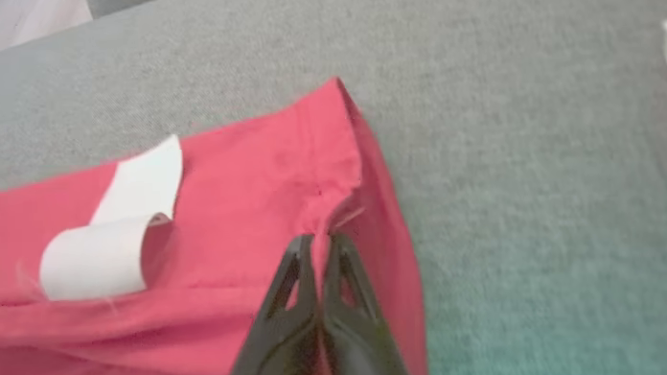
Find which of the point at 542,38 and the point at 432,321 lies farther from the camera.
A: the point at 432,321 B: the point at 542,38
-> B
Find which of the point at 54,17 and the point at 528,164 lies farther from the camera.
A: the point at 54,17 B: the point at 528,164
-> A
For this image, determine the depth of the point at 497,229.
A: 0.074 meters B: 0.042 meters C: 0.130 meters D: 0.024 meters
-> C
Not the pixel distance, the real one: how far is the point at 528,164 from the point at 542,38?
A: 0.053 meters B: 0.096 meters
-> A
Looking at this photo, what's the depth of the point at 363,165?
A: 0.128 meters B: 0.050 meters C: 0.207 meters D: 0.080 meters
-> A
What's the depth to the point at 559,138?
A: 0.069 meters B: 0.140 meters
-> B
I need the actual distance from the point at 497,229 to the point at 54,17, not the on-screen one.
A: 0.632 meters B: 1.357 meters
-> B
